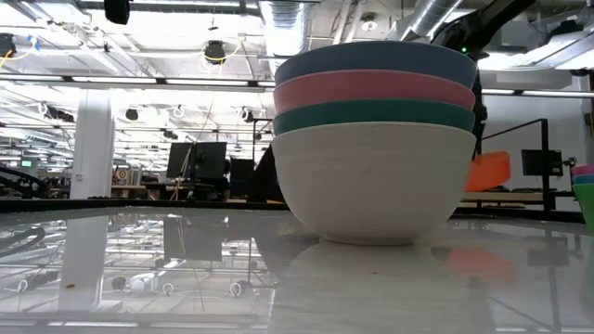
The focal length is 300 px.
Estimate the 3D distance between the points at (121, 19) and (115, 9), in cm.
1.2
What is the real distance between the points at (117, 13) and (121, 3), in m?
0.01
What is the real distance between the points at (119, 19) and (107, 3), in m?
0.02
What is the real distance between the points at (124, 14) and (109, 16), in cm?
2.2
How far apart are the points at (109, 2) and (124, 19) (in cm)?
2.6
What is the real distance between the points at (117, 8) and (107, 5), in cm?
1.4
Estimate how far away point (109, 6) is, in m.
0.41
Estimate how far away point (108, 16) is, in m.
0.42
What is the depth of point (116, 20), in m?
0.43
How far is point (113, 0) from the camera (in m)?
0.41
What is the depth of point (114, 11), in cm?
41.8
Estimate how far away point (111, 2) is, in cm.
41.1
